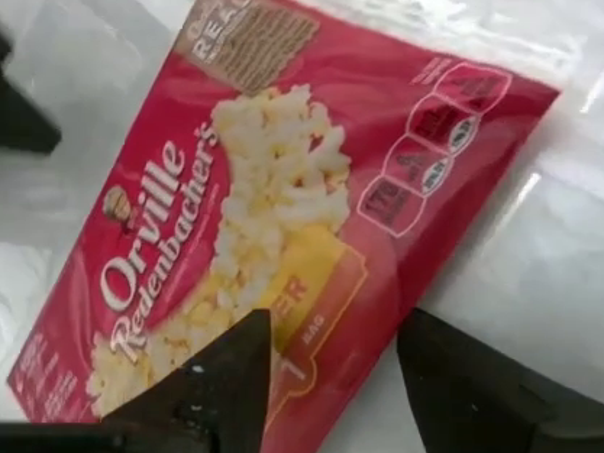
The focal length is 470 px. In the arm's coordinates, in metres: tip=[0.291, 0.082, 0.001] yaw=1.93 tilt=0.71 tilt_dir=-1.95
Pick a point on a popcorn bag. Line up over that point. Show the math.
Popcorn bag: pixel (323, 142)
Where the gripper would land: (334, 325)
Offset right in the image: about -0.002 m
Offset up in the image: about 0.043 m
Image right, in the arm's axes = (cos(yaw), sin(yaw)) = (cos(1.93), sin(1.93)) = (-0.352, 0.936)
Image up, in the arm's axes = (-sin(yaw), cos(yaw)) = (-0.936, -0.352)
Move = offset right * image right + offset up * image up = -0.002 * (-0.352, 0.936) + 0.043 * (-0.936, -0.352) = (-0.040, -0.017) m
Goal = tip + move = (0.291, 0.082) + (-0.040, -0.017) = (0.251, 0.065) m
Distance to move = sqrt((-0.040)^2 + (-0.017)^2) = 0.043 m
Lined up before the move (within 0.02 m)? 0.043 >= 0.02, so no
